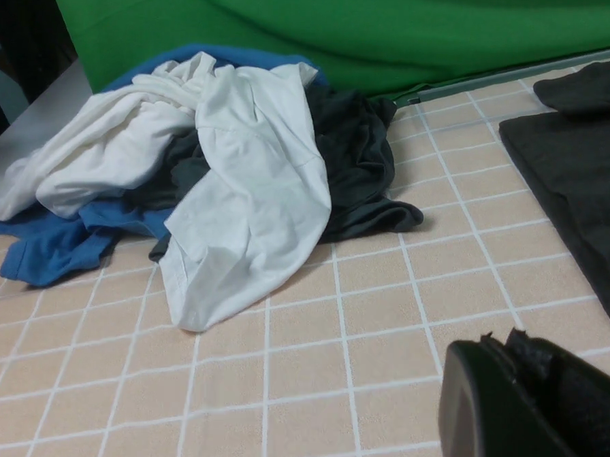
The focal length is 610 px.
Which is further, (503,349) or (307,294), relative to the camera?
(307,294)

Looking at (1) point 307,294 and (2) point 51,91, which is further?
(2) point 51,91

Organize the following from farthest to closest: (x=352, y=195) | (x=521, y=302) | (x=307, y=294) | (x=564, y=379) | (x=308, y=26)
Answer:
(x=308, y=26)
(x=352, y=195)
(x=307, y=294)
(x=521, y=302)
(x=564, y=379)

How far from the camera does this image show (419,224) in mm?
432

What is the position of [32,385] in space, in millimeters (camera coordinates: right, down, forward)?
(-176, 102, 387)

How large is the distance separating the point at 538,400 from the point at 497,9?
1.865 ft

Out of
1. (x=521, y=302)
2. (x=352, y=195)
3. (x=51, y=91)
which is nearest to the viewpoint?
(x=521, y=302)

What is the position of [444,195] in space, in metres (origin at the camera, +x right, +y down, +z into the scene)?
(0.101, -0.024, 0.456)

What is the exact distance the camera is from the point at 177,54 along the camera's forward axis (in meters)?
0.571

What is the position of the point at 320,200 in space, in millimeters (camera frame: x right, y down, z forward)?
(11, -20, 443)

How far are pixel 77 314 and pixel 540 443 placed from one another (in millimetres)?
407

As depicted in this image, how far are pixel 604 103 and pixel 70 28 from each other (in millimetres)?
515

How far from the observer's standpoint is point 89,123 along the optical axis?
0.522 metres

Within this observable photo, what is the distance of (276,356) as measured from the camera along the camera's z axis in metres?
0.360

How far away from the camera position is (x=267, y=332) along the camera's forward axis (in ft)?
1.245

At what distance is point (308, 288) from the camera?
406 millimetres

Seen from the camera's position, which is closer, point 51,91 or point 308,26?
point 308,26

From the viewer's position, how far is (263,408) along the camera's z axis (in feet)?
1.081

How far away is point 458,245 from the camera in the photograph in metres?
0.405

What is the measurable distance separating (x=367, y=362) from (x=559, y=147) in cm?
24.2

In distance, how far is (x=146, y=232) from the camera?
1.658 feet

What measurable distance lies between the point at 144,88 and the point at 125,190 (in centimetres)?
8.9

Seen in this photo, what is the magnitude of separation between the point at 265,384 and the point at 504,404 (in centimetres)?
26.1
